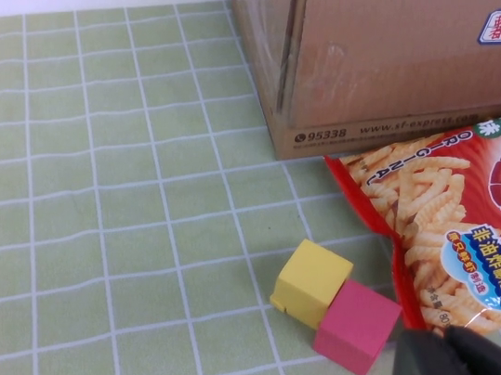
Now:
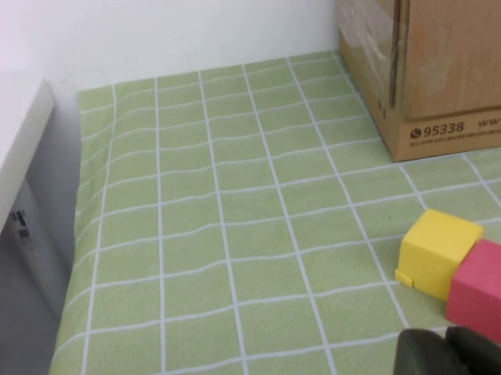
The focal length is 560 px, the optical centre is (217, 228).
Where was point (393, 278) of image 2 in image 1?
[268, 301]
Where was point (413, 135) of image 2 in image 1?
[297, 140]
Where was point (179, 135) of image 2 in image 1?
[53, 103]
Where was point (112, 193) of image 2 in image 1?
out of view
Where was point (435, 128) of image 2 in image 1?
[319, 134]
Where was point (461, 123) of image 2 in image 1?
[344, 130]
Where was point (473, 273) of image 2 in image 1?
[339, 320]
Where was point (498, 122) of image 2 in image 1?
[379, 129]
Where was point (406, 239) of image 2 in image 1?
[282, 276]
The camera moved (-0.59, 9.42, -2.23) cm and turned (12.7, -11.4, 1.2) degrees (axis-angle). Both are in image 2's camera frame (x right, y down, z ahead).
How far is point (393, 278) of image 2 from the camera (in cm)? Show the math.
In image 1: (268, 301)
Lens distortion: small
Corrected for the turn = (268, 301) rotated by (-12.7, 11.4, -1.2) degrees = (394, 437)
Disparity in y = 437 - 278 = 159 px
Pixels from centre = 437 - 228 = 209 px
Depth = (focal length * move down - pixels from centre * move ahead) / disparity = (560 * 9.42 - 209 * (-2.23)) / 159 = (5275.2 - (-466.07)) / 159 = 5741.27 / 159 = 36.1 cm
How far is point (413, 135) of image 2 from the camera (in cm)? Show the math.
In image 1: (297, 140)
Lens distortion: small
Corrected for the turn = (297, 140) rotated by (-12.7, 11.4, -1.2) degrees = (414, 261)
Disparity in y = 261 - 135 = 126 px
Pixels from centre = 261 - 228 = 33 px
Depth = (focal length * move down - pixels from centre * move ahead) / disparity = (560 * 9.42 - 33 * (-2.23)) / 126 = (5275.2 - (-73.59)) / 126 = 5348.79 / 126 = 42.5 cm
